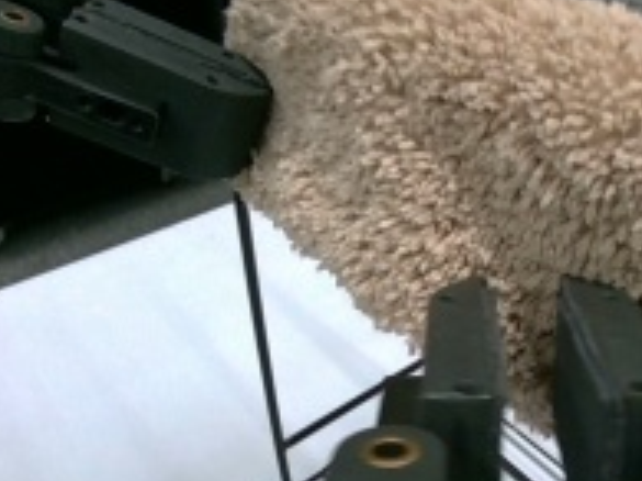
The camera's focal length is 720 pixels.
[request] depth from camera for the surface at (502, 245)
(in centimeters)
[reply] In camera coordinates, the surface at (502, 245) has a depth of 10.7 cm.
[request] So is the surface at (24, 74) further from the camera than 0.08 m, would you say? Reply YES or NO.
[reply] YES
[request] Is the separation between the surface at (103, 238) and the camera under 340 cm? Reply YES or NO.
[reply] YES
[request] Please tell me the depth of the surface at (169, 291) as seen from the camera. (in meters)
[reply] The distance from the camera to the surface at (169, 291) is 0.505 m.
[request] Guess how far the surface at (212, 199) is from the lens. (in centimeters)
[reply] In this image, the depth of the surface at (212, 199) is roughly 177.5 cm.
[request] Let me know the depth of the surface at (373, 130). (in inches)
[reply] From where the picture was taken, the surface at (373, 130) is about 5.4 in away.
